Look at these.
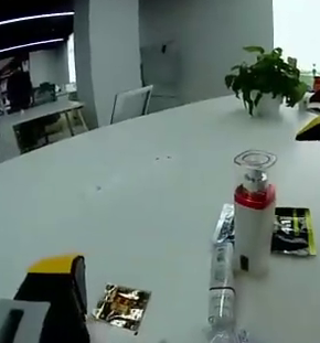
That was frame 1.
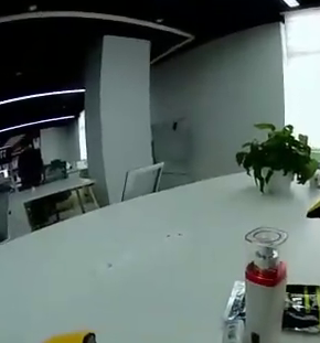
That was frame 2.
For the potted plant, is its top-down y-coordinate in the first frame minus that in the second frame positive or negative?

negative

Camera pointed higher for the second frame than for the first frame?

yes

